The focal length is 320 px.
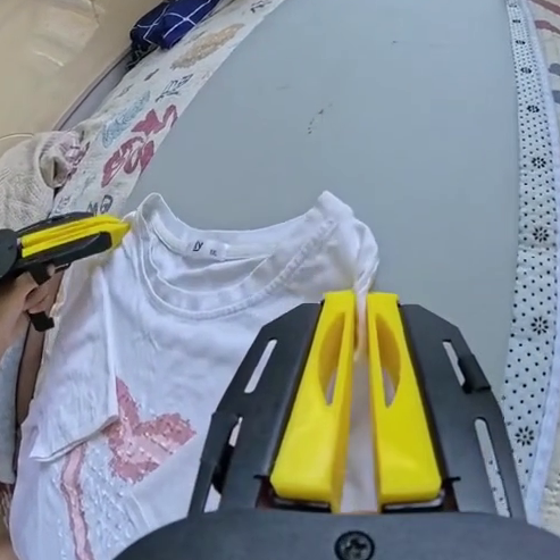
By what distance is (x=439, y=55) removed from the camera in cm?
30.0

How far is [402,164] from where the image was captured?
0.830ft

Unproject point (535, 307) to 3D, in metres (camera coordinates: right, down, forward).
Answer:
(0.163, 0.016, 0.161)

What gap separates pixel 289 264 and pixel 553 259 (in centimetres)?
20.2

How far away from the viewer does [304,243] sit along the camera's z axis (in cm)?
25.3

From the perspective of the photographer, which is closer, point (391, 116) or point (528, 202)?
point (528, 202)

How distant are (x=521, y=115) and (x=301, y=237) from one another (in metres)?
0.237

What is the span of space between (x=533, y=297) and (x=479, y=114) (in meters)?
0.187

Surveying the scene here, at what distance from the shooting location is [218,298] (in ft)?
0.944

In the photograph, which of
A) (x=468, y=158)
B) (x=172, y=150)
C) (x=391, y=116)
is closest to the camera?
(x=468, y=158)

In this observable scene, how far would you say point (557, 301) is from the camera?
0.155 m

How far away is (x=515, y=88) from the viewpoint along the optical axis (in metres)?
0.233

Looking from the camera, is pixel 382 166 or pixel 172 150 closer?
pixel 382 166

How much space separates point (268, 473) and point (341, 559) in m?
0.025

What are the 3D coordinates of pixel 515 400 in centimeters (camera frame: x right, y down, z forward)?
(13.8, 7.2, 14.6)

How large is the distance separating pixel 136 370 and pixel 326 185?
0.855 feet

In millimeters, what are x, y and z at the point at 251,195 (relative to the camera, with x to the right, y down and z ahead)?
(-31, -86, 327)

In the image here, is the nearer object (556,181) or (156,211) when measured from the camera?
(556,181)

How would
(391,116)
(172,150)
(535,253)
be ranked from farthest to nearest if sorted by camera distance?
1. (172,150)
2. (391,116)
3. (535,253)

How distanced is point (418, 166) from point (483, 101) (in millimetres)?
110

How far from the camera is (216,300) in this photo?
28.8cm

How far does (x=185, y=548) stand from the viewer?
45 mm

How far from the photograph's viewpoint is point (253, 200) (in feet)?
1.058
